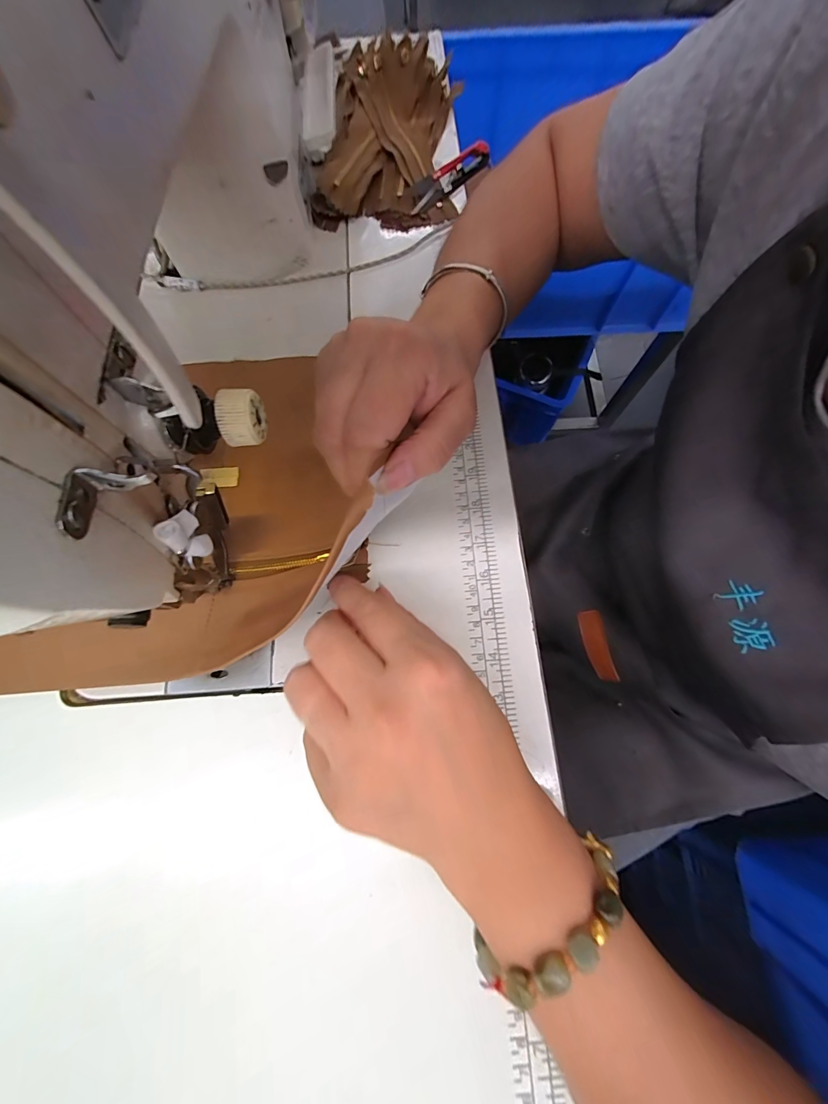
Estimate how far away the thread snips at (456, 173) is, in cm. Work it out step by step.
Endpoints: (412, 209), (489, 150)
Actual span ≈ 9.1 cm
Span in pixels = √((489 - 412)² + (209 - 150)²) = 97 px
Focal length ≈ 380 px
Distance from the camera = focal length · actual span / span in pixels = 380 · 9.1 / 97 = 35.6 cm
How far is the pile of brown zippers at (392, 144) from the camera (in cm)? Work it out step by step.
Endpoints: (386, 33), (384, 227)
Actual span ≈ 18.7 cm
Span in pixels = √((386 - 384)² + (227 - 33)²) = 194 px
Distance from the camera = focal length · actual span / span in pixels = 380 · 18.7 / 194 = 36.6 cm
